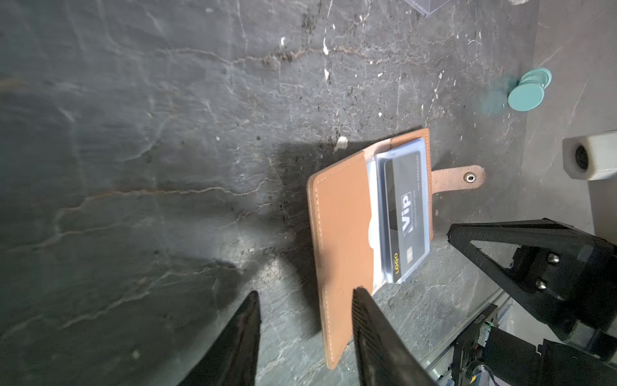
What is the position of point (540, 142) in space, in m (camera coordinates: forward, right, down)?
(0.535, 0.578, -0.093)

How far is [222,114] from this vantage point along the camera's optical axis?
9.2cm

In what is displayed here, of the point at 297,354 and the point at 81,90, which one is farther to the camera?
the point at 297,354

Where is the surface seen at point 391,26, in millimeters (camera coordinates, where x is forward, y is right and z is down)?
(160, 62, -109)

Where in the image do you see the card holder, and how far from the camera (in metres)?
(341, 217), 0.111 metres

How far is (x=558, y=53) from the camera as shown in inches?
20.55

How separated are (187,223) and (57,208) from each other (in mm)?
35

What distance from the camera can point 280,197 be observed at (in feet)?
0.365

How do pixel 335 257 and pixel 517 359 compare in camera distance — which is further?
pixel 517 359

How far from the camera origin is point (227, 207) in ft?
0.314

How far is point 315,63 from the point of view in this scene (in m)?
0.119

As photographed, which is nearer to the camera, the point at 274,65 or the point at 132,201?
the point at 132,201

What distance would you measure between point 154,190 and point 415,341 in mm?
265

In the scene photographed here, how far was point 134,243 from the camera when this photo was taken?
7.6 cm

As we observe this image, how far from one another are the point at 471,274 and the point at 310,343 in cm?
31.4

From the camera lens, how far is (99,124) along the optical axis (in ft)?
0.227

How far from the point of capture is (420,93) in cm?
19.3

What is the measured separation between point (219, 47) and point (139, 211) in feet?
0.221
